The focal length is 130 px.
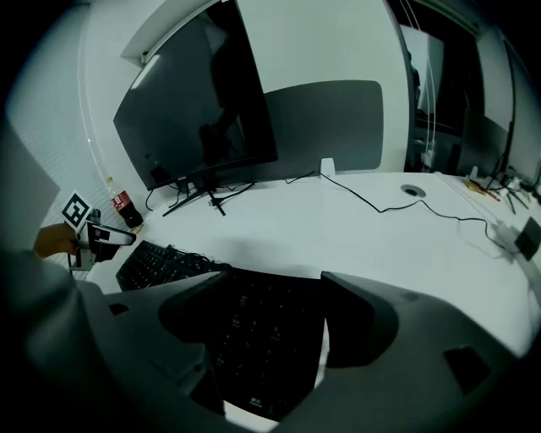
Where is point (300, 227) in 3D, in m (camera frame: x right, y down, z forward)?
(0.049, 0.025, 0.218)

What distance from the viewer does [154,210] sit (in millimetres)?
503

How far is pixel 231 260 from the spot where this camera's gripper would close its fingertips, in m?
0.104

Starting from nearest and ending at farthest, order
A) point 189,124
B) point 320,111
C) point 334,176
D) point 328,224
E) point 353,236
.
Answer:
point 353,236, point 328,224, point 189,124, point 320,111, point 334,176

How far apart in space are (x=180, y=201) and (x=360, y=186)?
654 mm

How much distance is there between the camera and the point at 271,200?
314mm

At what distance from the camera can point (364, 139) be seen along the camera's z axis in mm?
262

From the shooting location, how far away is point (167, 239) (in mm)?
276

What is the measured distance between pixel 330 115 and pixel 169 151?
0.440 metres

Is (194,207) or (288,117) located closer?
(288,117)

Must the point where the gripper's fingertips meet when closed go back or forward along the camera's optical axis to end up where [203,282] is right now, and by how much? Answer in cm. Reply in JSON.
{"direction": "back", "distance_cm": 4.2}

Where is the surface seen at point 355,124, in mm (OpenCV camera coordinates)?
(205, -217, 246)

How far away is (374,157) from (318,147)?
0.528 ft

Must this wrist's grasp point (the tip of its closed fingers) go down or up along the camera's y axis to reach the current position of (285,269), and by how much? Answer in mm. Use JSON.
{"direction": "down", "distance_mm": 22}

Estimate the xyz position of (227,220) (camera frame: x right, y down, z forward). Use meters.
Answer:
(-0.102, 0.018, 0.284)

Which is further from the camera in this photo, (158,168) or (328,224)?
(158,168)

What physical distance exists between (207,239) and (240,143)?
210mm

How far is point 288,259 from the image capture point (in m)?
0.172

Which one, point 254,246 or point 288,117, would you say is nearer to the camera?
point 254,246

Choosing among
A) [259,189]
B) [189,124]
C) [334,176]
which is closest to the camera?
[189,124]

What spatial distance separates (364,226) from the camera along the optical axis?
18.2cm

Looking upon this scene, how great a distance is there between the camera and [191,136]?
0.247m

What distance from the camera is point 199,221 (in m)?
0.310

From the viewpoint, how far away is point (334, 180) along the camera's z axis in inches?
12.81

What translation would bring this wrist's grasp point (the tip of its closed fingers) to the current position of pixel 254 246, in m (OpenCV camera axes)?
(-0.022, 0.002, 0.098)

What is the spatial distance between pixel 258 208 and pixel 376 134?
1.179ft

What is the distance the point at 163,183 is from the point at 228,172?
254 mm
